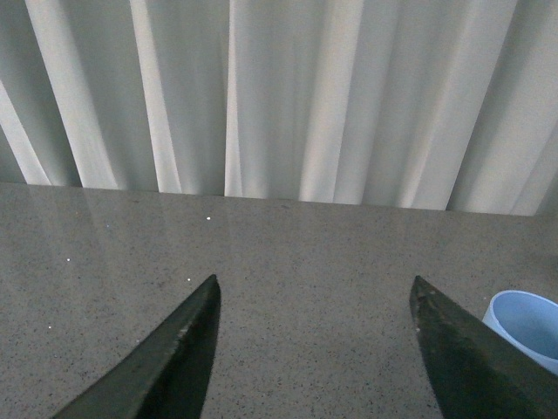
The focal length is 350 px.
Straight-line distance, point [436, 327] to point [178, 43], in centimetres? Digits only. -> 57.7
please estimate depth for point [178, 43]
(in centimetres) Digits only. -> 53.9
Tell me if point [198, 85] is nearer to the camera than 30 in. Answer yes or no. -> yes
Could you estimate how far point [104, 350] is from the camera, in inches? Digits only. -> 15.1
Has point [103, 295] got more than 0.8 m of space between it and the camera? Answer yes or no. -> no
